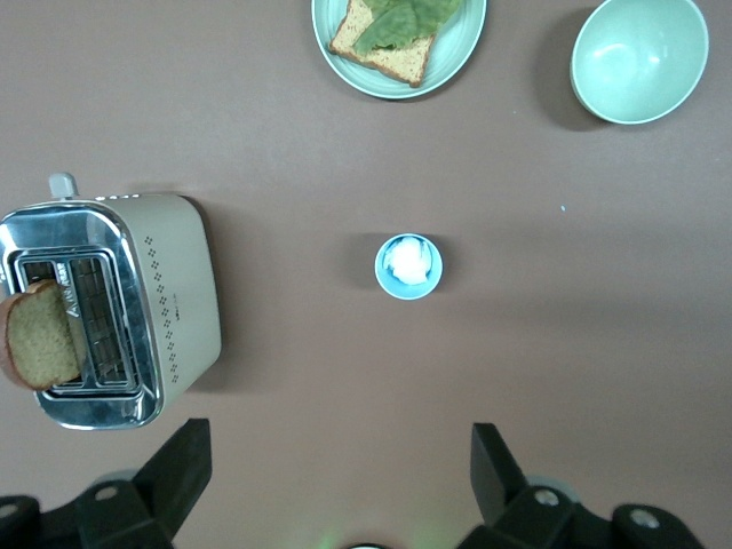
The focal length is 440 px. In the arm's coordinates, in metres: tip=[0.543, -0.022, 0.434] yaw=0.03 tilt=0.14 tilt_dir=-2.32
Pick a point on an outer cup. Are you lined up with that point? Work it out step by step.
Outer cup: pixel (400, 291)
Where the gripper would land: (393, 268)
Gap right in the image ≈ 0.009 m
Gap up in the image ≈ -0.023 m
Image right, in the arm's axes = (cos(yaw), sin(yaw)) = (cos(0.03), sin(0.03)) = (1.000, 0.030)
Image up, in the arm's axes = (-sin(yaw), cos(yaw)) = (-0.030, 1.000)
Move = gap right * image right + gap up * image up = 0.009 * (1.000, 0.030) + (-0.023) * (-0.030, 1.000) = (0.010, -0.023) m
Goal = tip + move = (0.543, -0.022) + (0.010, -0.023) = (0.553, -0.045) m
Length of the move = sqrt(0.010^2 + (-0.023)^2) = 0.025 m
Lined up (within 0.02 m)? 0.025 >= 0.02, so no
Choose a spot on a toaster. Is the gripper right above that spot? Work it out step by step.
Toaster: pixel (128, 257)
Where the gripper would land: (393, 268)
Gap right in the image ≈ -0.259 m
Gap up in the image ≈ 0.035 m
Image right, in the arm's axes = (cos(yaw), sin(yaw)) = (cos(0.03), sin(0.03)) = (1.000, 0.030)
Image up, in the arm's axes = (-sin(yaw), cos(yaw)) = (-0.030, 1.000)
Move = gap right * image right + gap up * image up = -0.259 * (1.000, 0.030) + 0.035 * (-0.030, 1.000) = (-0.260, 0.027) m
Goal = tip + move = (0.543, -0.022) + (-0.260, 0.027) = (0.283, 0.005) m
Length of the move = sqrt((-0.260)^2 + 0.027^2) = 0.261 m
Lined up (within 0.02 m)? 0.261 >= 0.02, so no
